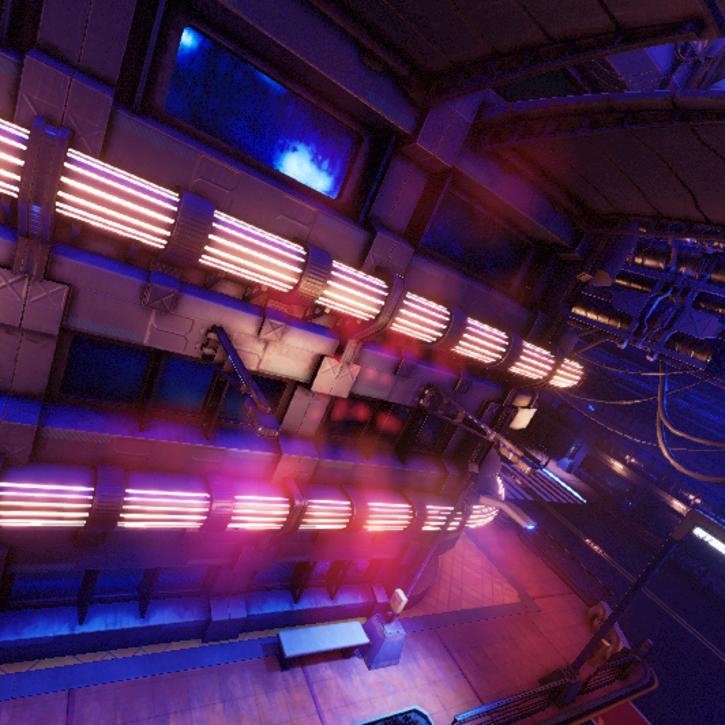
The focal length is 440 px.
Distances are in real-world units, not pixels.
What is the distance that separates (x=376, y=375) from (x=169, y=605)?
720 cm

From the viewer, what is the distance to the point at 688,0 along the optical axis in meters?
3.76

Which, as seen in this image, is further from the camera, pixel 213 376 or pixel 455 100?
pixel 213 376

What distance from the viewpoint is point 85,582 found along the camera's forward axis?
8.71 metres

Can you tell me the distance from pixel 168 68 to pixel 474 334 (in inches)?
259

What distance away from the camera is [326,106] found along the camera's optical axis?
23.8ft

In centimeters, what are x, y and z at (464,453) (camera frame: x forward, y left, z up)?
(1194, -280, -254)

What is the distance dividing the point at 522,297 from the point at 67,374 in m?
9.85

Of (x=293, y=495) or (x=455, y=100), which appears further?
(x=293, y=495)

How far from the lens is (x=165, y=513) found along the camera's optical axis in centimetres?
731

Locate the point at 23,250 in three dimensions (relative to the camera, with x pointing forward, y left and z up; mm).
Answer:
(5517, 4244, 1390)

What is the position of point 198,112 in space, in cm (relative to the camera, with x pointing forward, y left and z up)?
(664, 242, 366)

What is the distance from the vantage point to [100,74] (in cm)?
576

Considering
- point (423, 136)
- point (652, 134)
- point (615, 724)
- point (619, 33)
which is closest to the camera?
point (619, 33)

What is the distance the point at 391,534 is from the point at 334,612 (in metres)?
2.93

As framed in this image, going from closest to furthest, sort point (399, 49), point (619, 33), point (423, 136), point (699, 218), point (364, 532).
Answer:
1. point (619, 33)
2. point (399, 49)
3. point (423, 136)
4. point (699, 218)
5. point (364, 532)

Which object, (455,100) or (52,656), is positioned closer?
(455,100)

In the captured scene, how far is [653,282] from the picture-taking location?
15.4 metres

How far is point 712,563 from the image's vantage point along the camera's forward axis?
95.8 ft

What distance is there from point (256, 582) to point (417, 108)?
37.0 ft

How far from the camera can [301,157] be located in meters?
7.54

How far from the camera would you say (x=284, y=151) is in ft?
24.2

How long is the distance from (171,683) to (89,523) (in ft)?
16.1
